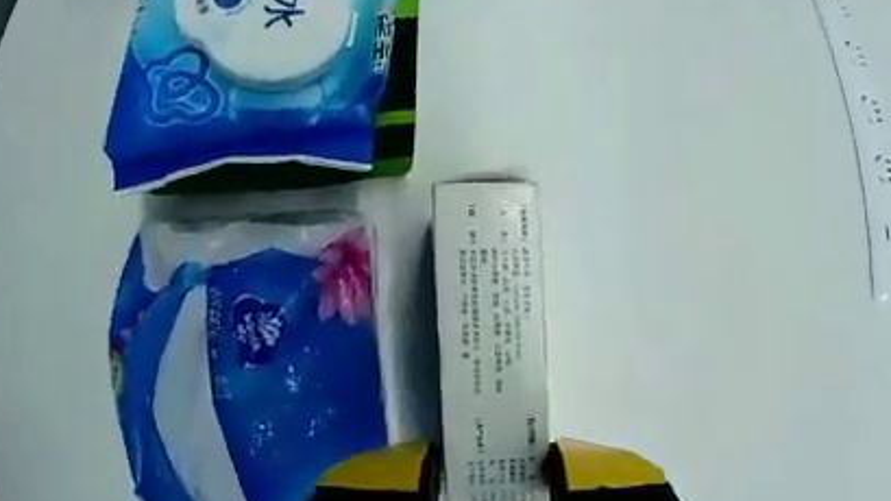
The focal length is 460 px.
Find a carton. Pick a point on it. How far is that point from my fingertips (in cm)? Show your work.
Where the fingertips would meet: pixel (531, 429), depth ≈ 12.8 cm
Carton: pixel (491, 384), depth ≈ 11.2 cm
Forward = object depth - fingertip depth = 11.2 - 12.8 = -1.6 cm
Right of the fingertips ≈ -1.2 cm
Down from the fingertips ≈ -2.0 cm
Distance = √(forward² + right² + down²) = √((-1.6)² + (-1.2)² + (-2.0)²) = 2.8 cm
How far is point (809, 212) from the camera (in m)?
0.202
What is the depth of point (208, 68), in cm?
12.7
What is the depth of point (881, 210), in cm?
21.2
